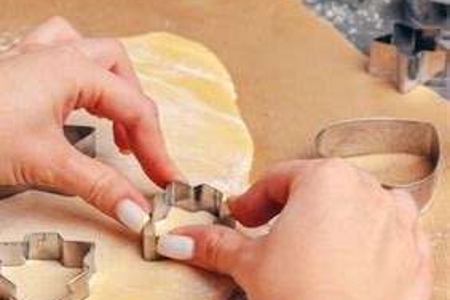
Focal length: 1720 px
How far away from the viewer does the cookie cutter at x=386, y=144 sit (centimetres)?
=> ~89.3 cm.
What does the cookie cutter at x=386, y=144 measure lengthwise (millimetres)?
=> ~62 mm.
